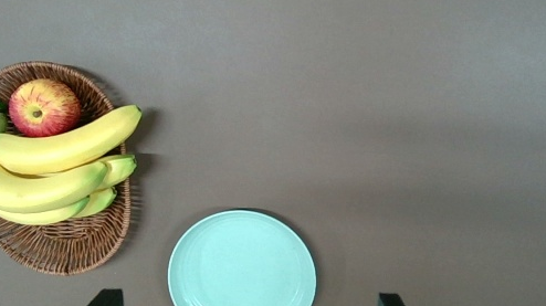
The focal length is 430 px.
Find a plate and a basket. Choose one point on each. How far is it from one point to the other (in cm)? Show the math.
Plate: pixel (242, 277), depth ≈ 59.2 cm
Basket: pixel (54, 244), depth ≈ 58.3 cm
Offset in the image plane ≈ 26.1 cm
Depth offset = 59.2 - 58.3 = 0.9 cm
Total distance = √(offset in the image plane² + depth offset²) = √(26.1² + 0.9²) = 26.1 cm
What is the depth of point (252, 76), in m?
0.545
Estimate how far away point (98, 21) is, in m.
0.538
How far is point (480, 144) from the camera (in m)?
0.551
